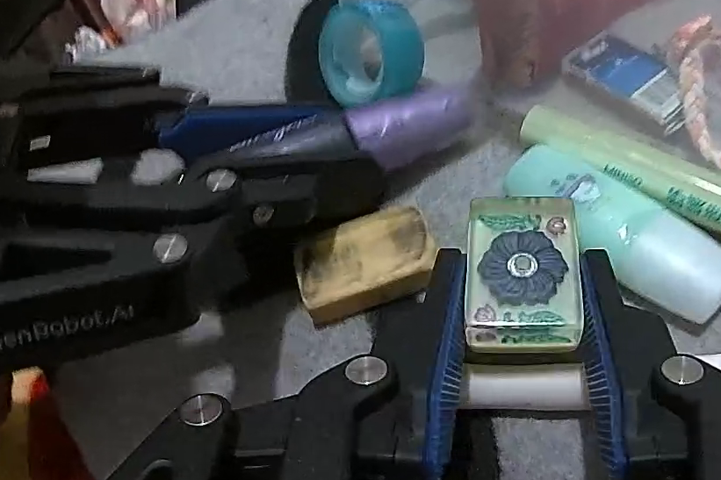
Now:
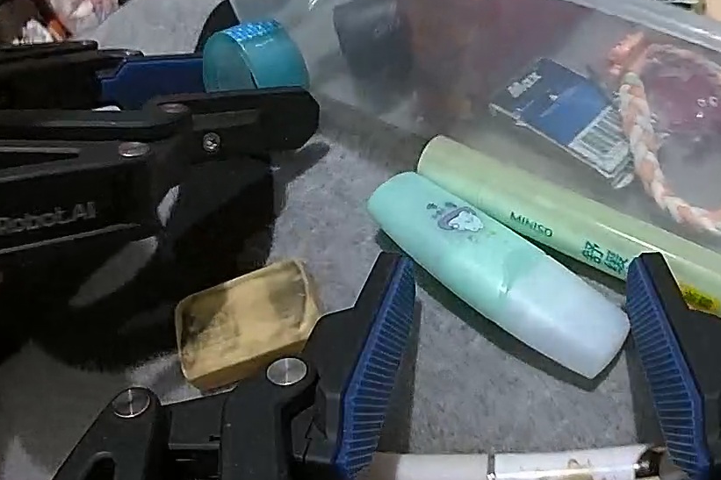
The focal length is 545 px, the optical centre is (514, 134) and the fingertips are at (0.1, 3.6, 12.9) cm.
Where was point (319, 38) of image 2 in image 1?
[432, 16]
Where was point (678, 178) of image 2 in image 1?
out of view
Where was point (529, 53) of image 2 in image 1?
[597, 27]
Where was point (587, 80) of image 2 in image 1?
[652, 55]
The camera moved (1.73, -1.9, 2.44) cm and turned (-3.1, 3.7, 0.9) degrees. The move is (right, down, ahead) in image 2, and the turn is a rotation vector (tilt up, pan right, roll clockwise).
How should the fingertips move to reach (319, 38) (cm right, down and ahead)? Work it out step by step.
In image 1: (432, 16)
Lens distortion: too large to triangulate
Estimated depth: about 15.7 cm
Right of the camera: about -6.0 cm
Down from the camera: about -2.9 cm
Offset = (right, down, depth) - fingertips = (-6.0, -2.9, 15.7) - (0.1, 3.6, 12.9) = (-6.1, -6.5, 2.8) cm
Between the fingers? no
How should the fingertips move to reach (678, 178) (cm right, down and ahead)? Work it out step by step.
In image 1: out of view, so can't triangulate
Estimated depth: about 11.6 cm
Right of the camera = (x - centre x) * depth / focal length = (678 - 514) * 11.6 / 545 = 3.5 cm
Down from the camera = (y - centre y) * depth / focal length = (178 - 134) * 11.6 / 545 = 0.9 cm
Offset = (right, down, depth) - fingertips = (3.5, 0.9, 11.6) - (0.1, 3.6, 12.9) = (3.4, -2.7, -1.3) cm
Between the fingers? no
